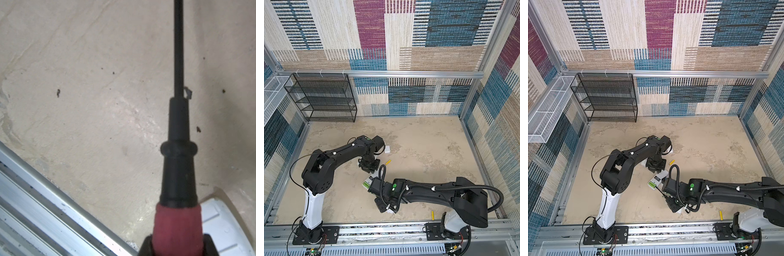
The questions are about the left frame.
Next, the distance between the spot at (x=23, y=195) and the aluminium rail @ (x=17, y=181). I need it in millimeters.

about 12 millimeters

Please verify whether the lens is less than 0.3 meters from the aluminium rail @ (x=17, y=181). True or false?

true

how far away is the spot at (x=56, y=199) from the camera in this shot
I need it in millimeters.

about 183 millimeters

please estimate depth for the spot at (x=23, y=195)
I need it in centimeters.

about 19.7 centimeters

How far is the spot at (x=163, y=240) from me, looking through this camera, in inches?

about 3.0 inches

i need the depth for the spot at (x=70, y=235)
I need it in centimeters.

about 18.5 centimeters

